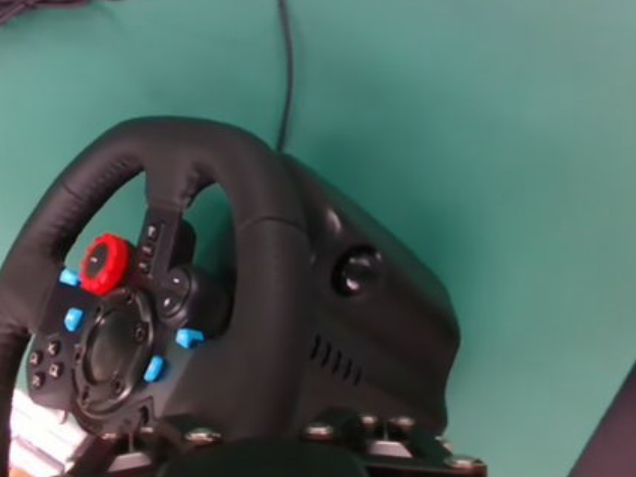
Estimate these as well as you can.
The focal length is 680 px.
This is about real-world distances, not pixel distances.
What is the distance between the point at column 440, row 183 and the point at column 477, row 258, measured point to point? Roughly is fine. Use a full sentence.
Answer: In the real scene, the point at column 440, row 183 and the point at column 477, row 258 are separated by 6 cm, point to point.
distance the point at column 510, row 374 and the point at column 554, row 312
Roughly is fine. Use a full sentence.
Answer: From the point at column 510, row 374 to the point at column 554, row 312 it is 6 cm.
Which is the closer of the two, the scale at column 371, row 206 or the point at column 9, row 62? Tell me briefly.
Answer: There isn't a scale in this view.
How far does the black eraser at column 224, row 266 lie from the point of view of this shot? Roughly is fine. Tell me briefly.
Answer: No black eraser in view, so I can't say.
